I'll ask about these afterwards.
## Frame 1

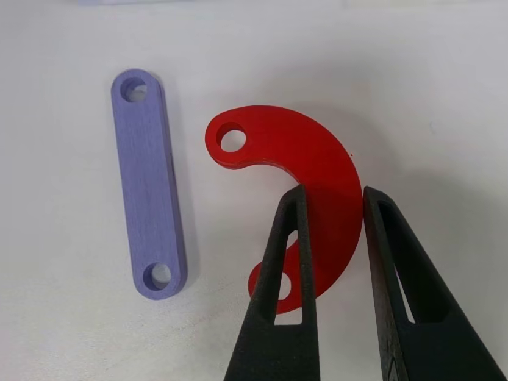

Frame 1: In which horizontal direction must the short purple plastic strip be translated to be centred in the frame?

right

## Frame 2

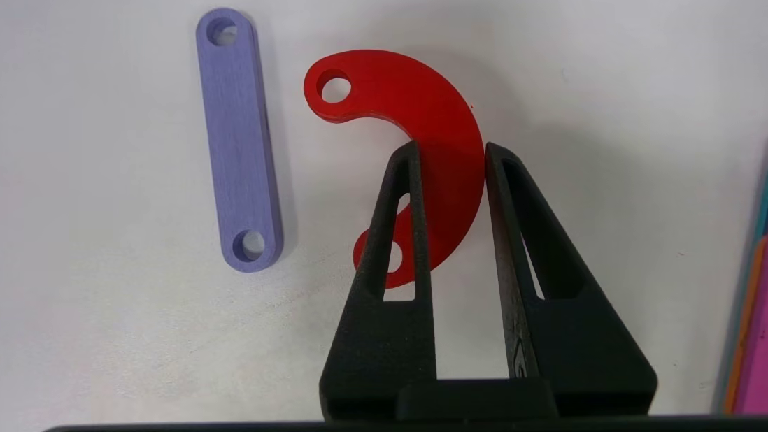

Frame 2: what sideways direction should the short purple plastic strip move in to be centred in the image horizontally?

right

